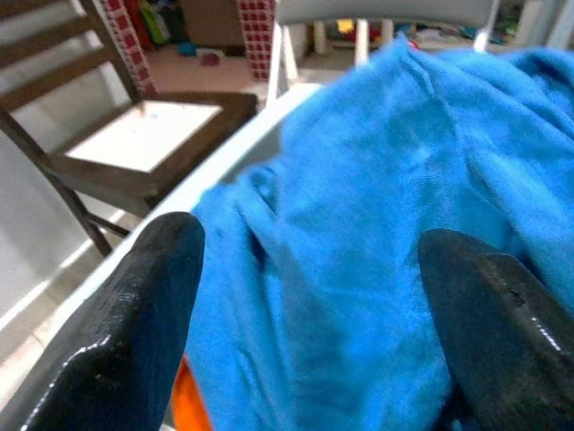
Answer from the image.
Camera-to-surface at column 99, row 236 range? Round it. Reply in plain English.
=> Estimated at 105 centimetres.
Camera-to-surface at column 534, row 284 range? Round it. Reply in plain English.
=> Estimated at 7 centimetres.
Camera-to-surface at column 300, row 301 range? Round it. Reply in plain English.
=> Estimated at 11 centimetres.
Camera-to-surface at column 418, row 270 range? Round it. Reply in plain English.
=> Estimated at 10 centimetres.
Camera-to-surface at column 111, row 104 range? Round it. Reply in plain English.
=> Estimated at 109 centimetres.
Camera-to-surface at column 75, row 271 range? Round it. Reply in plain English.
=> Estimated at 108 centimetres.
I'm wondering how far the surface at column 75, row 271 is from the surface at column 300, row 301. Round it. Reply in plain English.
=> About 117 centimetres, straight-line.
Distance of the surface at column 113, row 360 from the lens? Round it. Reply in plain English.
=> 6 centimetres from the camera.
